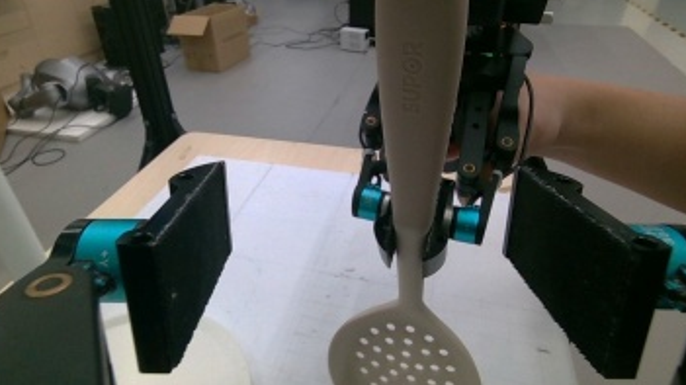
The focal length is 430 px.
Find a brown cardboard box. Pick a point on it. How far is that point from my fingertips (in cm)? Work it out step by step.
Where the fingertips would meet: at (362, 198), depth ≈ 11.4 cm
Brown cardboard box: at (210, 28), depth ≈ 268.9 cm
Forward = object depth − fingertip depth = 268.9 − 11.4 = 257.5 cm
Right of the fingertips ≈ -75.1 cm
Down from the fingertips ≈ -90.8 cm
Distance = √(forward² + right² + down²) = √(257.5² + (-75.1)² + (-90.8)²) = 283.2 cm
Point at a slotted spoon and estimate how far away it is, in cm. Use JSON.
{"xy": [399, 356], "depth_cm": 20.4}
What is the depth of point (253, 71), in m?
2.879
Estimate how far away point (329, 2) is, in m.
4.465
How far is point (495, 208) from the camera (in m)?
0.547
